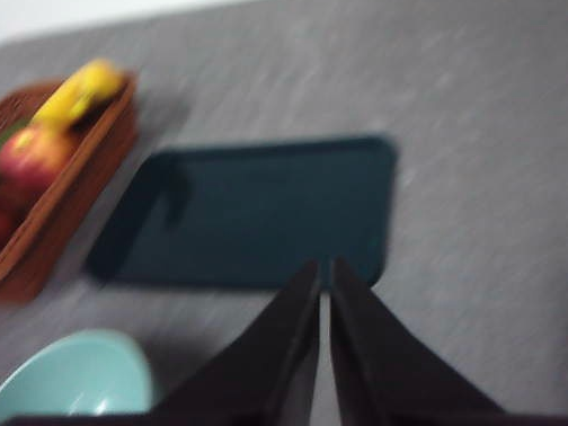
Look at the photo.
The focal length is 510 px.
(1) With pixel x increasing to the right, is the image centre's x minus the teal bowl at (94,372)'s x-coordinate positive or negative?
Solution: positive
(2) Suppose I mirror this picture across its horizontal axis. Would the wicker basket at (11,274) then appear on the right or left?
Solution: left
